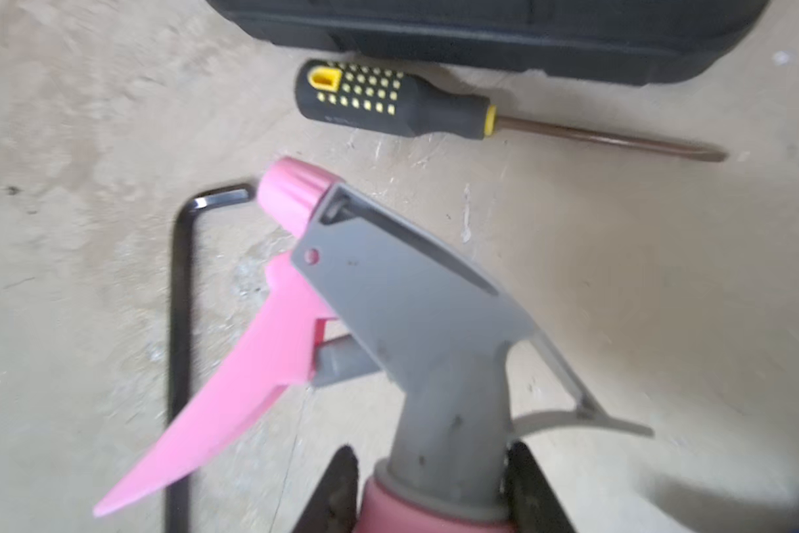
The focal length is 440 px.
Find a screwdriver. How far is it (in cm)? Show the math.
Location: (365, 96)
Endpoints: (295, 84), (721, 161)
Apparent span = √((721 − 295)² + (161 − 84)²) = 433 px
Real span ≈ 19.1 cm
Distance from the camera = focal length × real span / apparent span = 440 × 19.1 / 433 = 19.4 cm
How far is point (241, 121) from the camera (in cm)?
23.8
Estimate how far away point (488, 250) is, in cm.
19.7
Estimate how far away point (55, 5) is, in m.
0.288
